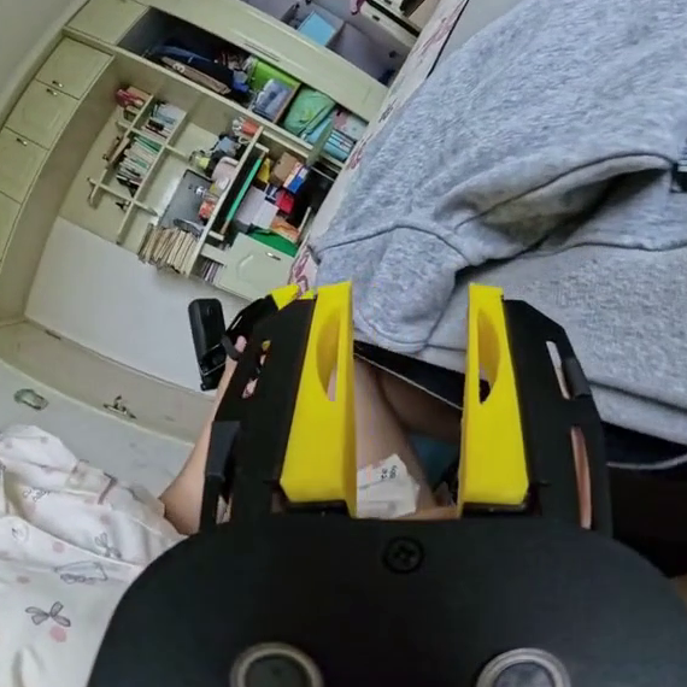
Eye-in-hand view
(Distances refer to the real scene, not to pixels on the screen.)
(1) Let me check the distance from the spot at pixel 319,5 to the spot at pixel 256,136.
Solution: Just about 139.2 centimetres.
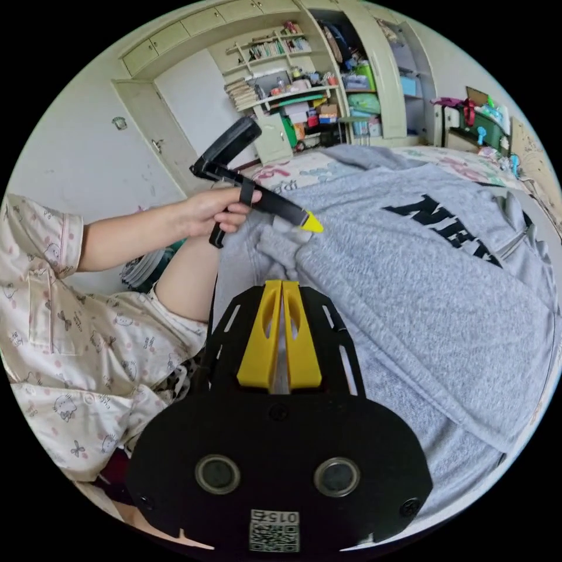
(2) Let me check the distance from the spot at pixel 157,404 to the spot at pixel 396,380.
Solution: Just about 33.0 centimetres.
